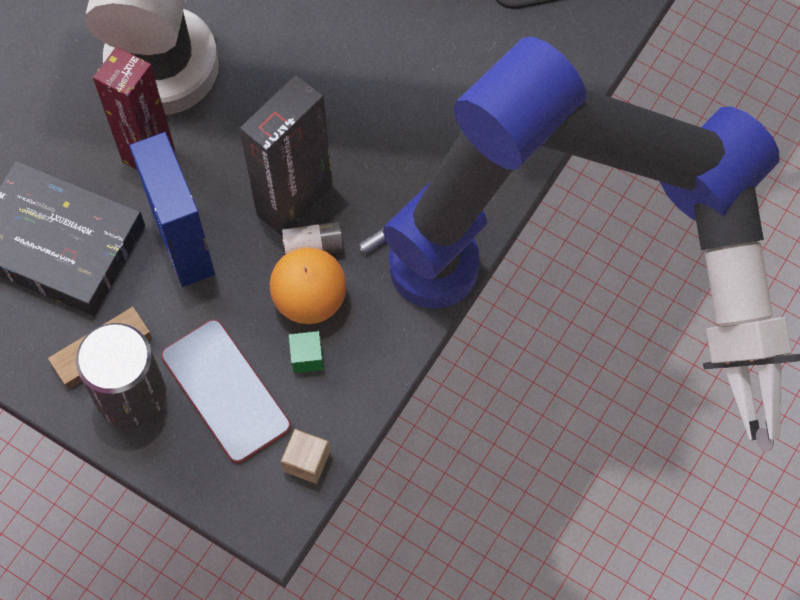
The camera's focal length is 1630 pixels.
Estimate how far from the lens the battery located at x=314, y=238 is. Give it in m. Tell me briefly. -> 1.73 m from the camera.
Tell me the distance from the camera to pixel x=137, y=54. Give it in m. Tell me briefly. -> Roughly 1.76 m.
Which would the camera see as farther away: pixel x=633, y=401 or the phone located at x=226, y=391? Tell me briefly. -> That's pixel x=633, y=401.
Tell me the distance from the camera to pixel x=292, y=470. Give it in m. Tell me briefly. -> Somewhere near 1.64 m.
